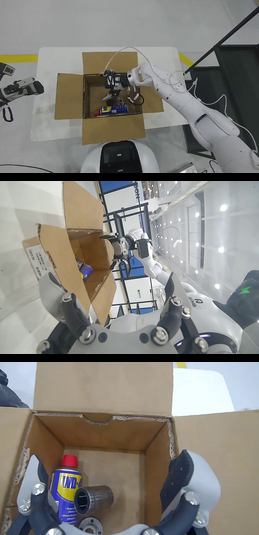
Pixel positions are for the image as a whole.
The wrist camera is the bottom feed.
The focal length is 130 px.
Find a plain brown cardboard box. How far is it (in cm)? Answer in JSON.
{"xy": [102, 377], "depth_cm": 20.7}
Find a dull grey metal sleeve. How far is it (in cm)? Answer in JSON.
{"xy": [95, 497], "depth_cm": 23.9}
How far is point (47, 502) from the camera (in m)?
0.079
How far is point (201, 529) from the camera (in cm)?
6.9
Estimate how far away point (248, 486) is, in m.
0.140
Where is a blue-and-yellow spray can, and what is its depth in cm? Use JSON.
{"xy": [66, 486], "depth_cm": 25.4}
